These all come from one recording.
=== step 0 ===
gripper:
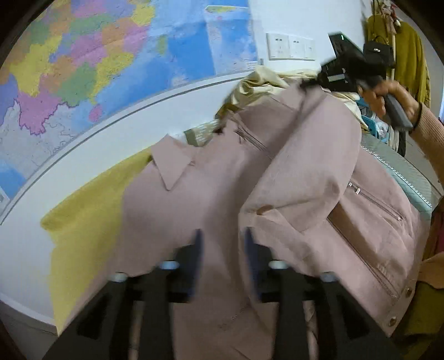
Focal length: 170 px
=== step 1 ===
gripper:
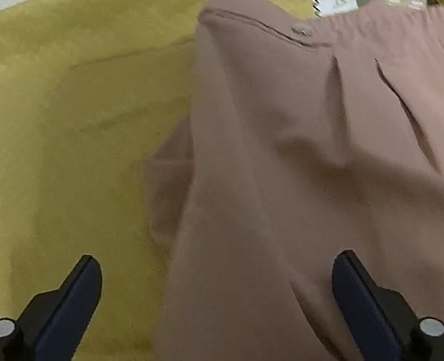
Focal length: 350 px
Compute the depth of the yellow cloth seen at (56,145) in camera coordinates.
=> 0.243 m
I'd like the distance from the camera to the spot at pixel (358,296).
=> 0.094 m
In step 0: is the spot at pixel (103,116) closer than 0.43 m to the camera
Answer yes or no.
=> Yes
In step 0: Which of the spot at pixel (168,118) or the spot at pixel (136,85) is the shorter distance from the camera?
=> The spot at pixel (136,85)
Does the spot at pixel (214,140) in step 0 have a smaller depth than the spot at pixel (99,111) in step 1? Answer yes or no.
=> No
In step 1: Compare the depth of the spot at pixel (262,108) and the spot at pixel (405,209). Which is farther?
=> The spot at pixel (262,108)
